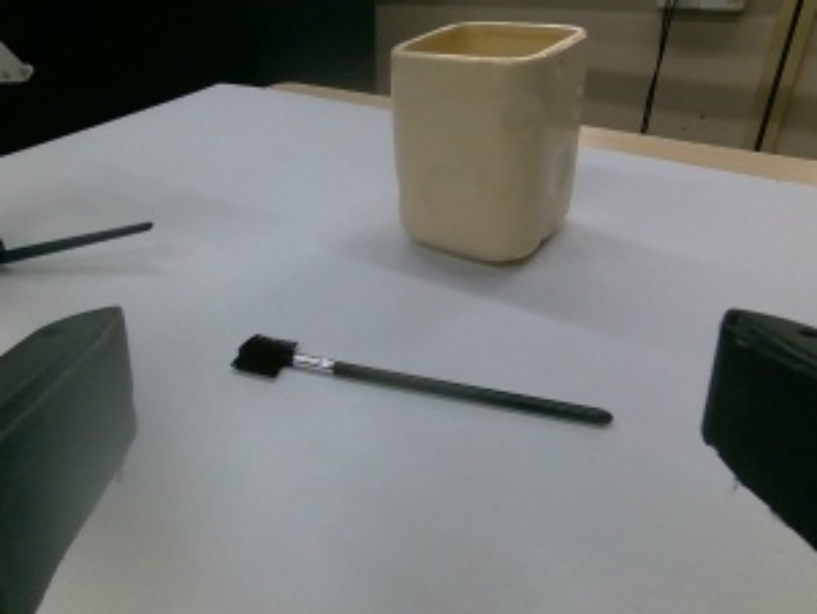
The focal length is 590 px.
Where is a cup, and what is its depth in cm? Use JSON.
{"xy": [484, 77], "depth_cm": 26.5}
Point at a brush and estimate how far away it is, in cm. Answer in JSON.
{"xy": [270, 354], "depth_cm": 27.3}
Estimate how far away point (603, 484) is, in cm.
20.1
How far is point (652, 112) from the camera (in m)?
1.396
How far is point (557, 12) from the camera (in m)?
1.415
